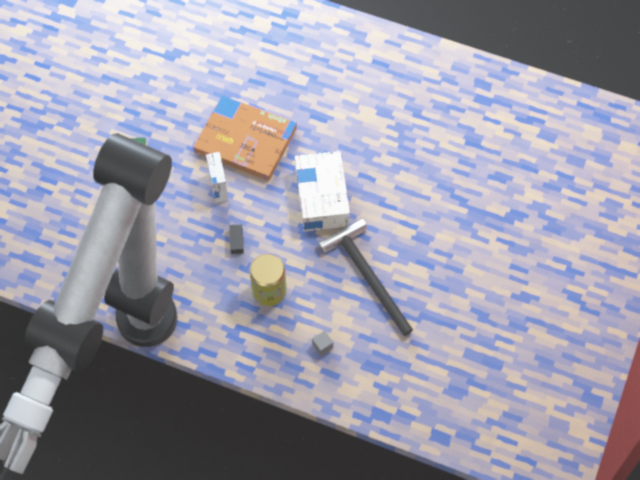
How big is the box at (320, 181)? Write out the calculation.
Actual span: about 16.7 cm
Opposite edges: (317, 154), (327, 228)
Span in pixels = sqrt((327 - 317)^2 + (228 - 154)^2) = 75 px
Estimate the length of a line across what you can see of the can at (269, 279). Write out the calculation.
Actual span: about 7.0 cm
Opposite edges: (251, 282), (285, 277)
Span in pixels = sqrt((285 - 251)^2 + (282 - 277)^2) = 34 px
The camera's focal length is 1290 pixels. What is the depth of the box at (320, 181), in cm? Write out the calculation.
Depth = focal length * actual span / span in pixels = 1290 * 16.7 / 75 = 287.2 cm
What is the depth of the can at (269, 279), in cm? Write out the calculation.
Depth = focal length * actual span / span in pixels = 1290 * 7.0 / 34 = 265.6 cm
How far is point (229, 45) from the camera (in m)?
3.049
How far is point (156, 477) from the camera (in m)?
3.239
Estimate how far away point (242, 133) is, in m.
2.911
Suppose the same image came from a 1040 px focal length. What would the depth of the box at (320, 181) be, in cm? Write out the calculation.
Depth = focal length * actual span / span in pixels = 1040 * 16.7 / 75 = 231.6 cm
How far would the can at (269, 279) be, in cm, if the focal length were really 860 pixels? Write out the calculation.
Depth = focal length * actual span / span in pixels = 860 * 7.0 / 34 = 177.1 cm
